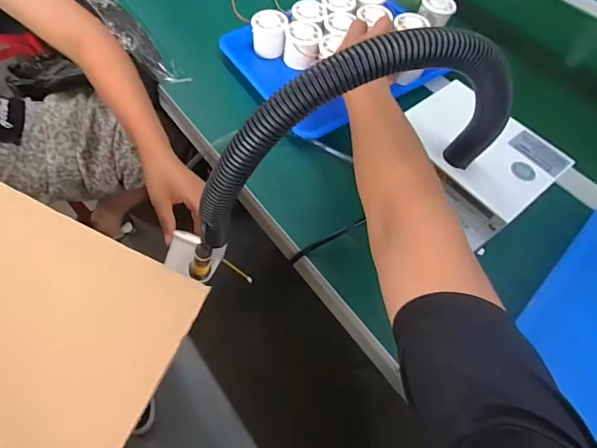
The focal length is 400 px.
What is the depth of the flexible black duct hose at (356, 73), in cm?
34.6
